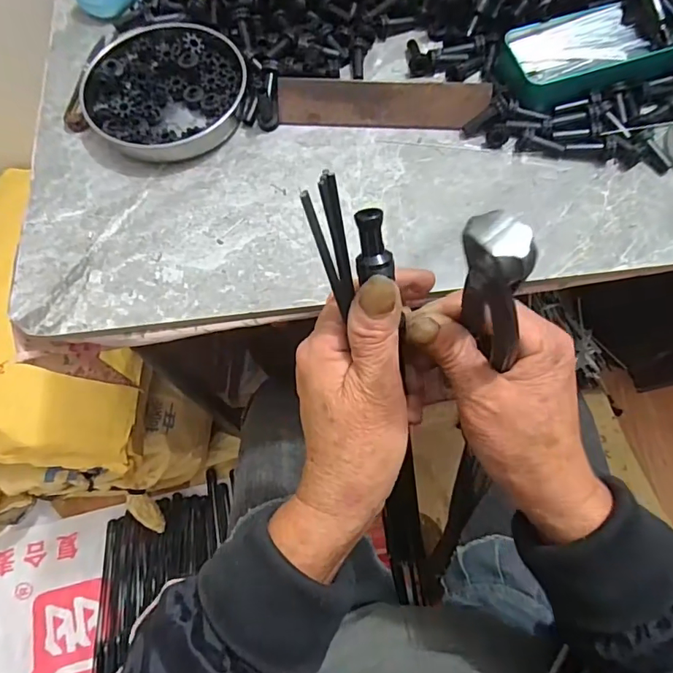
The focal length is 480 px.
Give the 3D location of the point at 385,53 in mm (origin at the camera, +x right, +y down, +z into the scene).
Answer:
(48, -275, 469)

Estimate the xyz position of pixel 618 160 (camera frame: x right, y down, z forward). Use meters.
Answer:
(0.235, -0.147, 0.400)

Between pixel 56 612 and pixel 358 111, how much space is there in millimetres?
1129

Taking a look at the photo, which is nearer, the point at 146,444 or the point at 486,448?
the point at 486,448

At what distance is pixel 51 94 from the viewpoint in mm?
458

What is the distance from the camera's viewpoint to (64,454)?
2.616 ft

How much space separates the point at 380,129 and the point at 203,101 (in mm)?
163

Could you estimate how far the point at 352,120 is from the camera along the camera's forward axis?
430mm

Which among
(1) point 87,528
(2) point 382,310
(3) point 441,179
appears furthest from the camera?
(1) point 87,528

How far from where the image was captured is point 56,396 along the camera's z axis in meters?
0.78

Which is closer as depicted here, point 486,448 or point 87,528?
point 486,448

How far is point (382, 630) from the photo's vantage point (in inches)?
15.17

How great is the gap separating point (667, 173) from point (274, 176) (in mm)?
331

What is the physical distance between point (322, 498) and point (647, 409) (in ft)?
3.87

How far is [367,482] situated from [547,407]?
3.59 inches

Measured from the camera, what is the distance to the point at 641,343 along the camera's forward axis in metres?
1.03

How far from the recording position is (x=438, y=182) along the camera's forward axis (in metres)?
0.41

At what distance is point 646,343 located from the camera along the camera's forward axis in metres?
1.02

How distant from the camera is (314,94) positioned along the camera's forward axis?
0.42 meters

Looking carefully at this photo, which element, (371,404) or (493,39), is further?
(493,39)

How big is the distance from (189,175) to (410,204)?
0.19 metres

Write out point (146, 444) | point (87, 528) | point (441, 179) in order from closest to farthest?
point (441, 179)
point (146, 444)
point (87, 528)

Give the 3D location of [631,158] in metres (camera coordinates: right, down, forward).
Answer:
(0.243, -0.146, 0.397)
